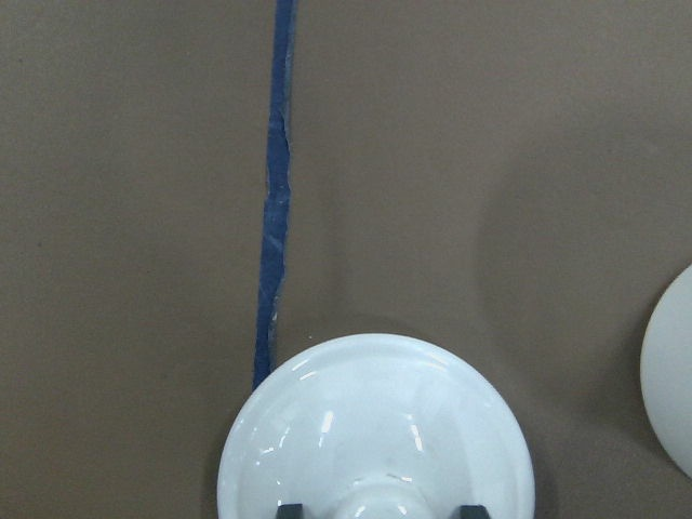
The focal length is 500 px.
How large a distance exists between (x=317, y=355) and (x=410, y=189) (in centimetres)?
6.9

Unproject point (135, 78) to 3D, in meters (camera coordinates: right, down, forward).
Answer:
(-0.078, -0.069, 0.187)

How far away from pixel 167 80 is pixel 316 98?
0.183 ft

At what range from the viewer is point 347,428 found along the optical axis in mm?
171

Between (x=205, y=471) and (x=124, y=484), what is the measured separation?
0.099 ft

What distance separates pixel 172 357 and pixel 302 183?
0.262ft

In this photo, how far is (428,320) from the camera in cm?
18.6

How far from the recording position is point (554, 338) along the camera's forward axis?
0.186m

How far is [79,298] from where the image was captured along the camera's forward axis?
0.185 m

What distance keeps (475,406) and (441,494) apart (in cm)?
3.1

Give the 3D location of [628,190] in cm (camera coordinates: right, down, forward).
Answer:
(10.5, -2.7, 18.7)

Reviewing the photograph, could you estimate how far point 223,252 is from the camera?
0.186 m

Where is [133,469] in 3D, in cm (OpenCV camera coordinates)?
(-7.8, 7.6, 18.4)

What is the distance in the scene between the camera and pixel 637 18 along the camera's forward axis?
0.188 meters

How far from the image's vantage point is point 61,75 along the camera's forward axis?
0.187 metres

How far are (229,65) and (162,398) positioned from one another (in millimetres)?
126

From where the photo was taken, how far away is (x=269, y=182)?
0.186 m

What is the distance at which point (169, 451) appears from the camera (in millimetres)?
184
